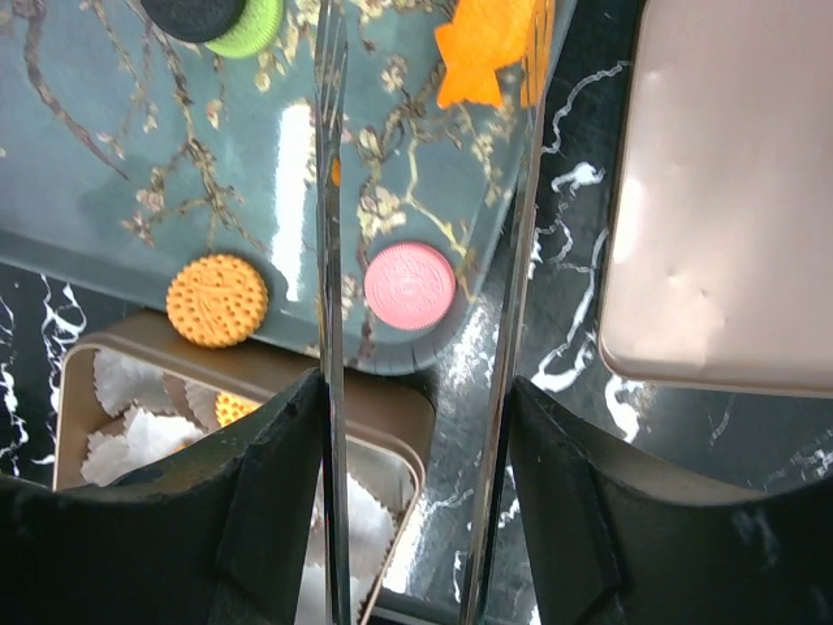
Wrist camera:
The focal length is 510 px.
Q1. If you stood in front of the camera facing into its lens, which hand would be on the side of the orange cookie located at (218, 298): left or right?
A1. Right

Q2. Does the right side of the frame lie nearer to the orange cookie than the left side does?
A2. No

